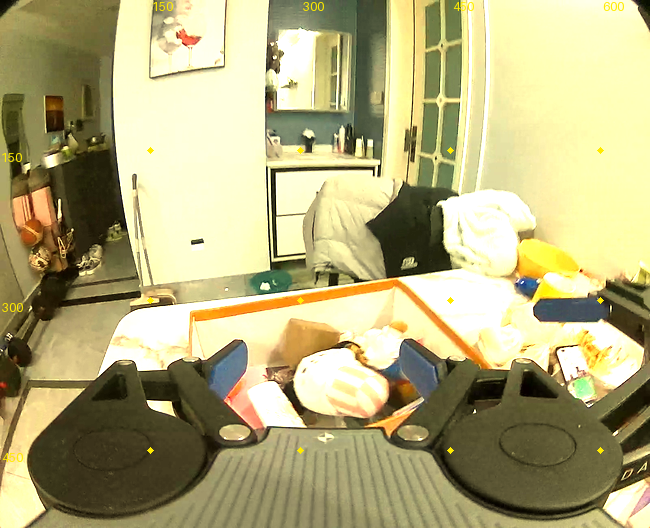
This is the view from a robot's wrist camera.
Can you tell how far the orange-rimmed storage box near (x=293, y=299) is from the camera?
Approx. 0.386 meters.
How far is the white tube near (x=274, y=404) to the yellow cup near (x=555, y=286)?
Approx. 0.550 meters.
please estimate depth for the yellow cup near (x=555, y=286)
Approx. 0.474 meters.
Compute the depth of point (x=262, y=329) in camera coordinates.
Approx. 0.387 meters.
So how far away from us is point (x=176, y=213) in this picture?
Approx. 1.644 meters.
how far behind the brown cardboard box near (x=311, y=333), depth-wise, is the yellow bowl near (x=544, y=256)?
Approx. 0.285 meters.
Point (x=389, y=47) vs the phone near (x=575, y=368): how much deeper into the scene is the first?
Approx. 1.202 meters.
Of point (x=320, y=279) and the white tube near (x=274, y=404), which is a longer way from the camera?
Point (x=320, y=279).
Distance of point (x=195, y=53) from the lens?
Approx. 1.233 meters.
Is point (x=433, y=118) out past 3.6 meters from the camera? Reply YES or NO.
NO.
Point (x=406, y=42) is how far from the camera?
Approx. 1.510 meters.
